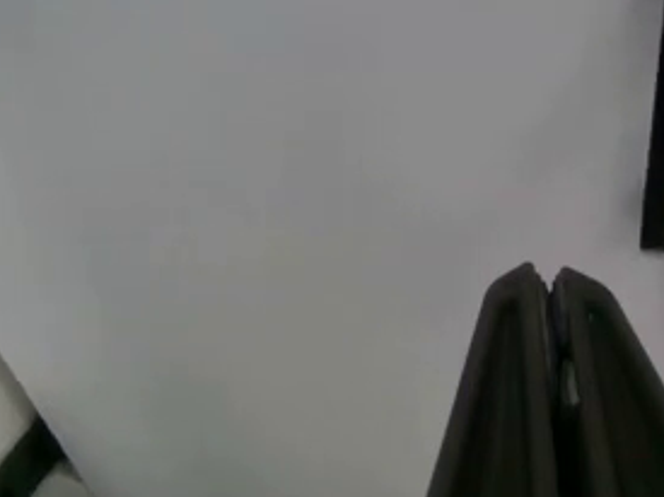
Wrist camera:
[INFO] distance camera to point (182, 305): 40 centimetres
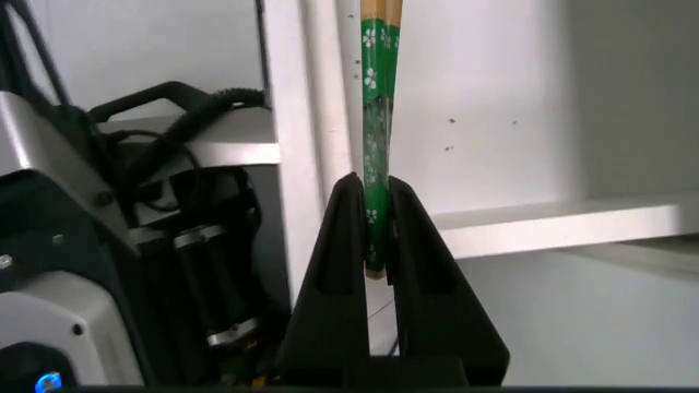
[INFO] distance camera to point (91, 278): 23 centimetres
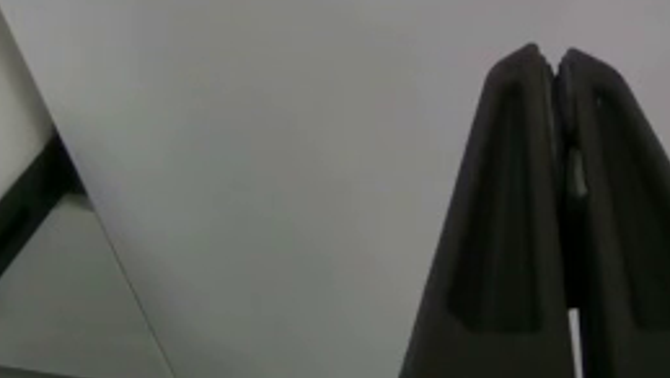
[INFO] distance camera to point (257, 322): 64 centimetres
